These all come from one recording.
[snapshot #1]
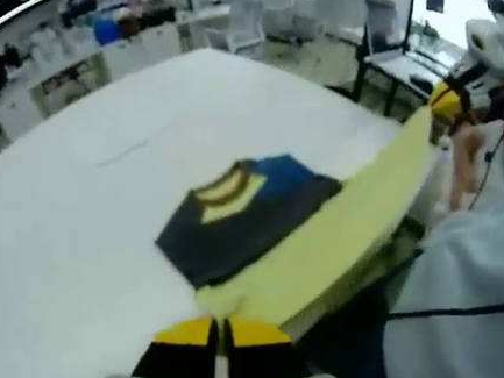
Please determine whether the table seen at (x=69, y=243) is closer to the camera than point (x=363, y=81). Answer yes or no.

Yes

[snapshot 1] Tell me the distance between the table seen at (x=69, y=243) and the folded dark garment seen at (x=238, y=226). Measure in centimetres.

34.6

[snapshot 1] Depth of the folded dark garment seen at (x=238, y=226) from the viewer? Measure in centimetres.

42.3

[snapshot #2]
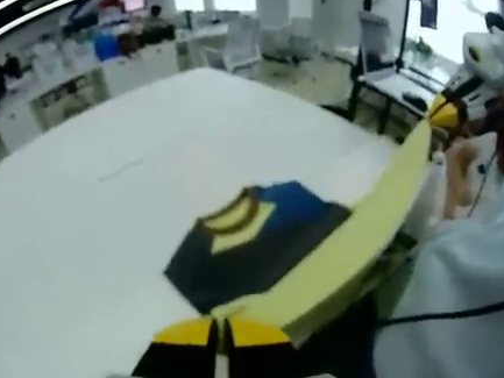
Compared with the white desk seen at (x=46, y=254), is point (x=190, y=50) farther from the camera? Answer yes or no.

Yes

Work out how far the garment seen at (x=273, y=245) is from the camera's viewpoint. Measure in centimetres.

42.1

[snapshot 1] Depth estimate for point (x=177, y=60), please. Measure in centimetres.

105.1

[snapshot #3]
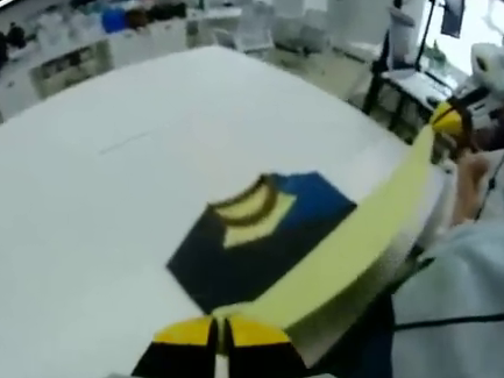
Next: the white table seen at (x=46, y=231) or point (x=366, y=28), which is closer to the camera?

white table seen at (x=46, y=231)

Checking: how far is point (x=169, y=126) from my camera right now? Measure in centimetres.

56.9

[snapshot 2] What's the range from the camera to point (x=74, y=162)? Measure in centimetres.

61.6

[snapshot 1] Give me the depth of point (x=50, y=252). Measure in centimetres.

37.3

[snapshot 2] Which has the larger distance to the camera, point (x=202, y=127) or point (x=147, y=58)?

point (x=147, y=58)

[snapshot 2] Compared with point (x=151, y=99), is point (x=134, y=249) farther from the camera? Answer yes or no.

No

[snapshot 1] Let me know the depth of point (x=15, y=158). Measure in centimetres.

61.7

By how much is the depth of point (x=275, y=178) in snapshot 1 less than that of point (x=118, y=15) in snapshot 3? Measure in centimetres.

115.6

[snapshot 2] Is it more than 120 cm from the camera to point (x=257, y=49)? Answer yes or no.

Yes

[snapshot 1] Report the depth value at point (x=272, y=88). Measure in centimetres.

79.2

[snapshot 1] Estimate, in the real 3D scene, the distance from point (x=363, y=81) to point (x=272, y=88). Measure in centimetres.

40.7

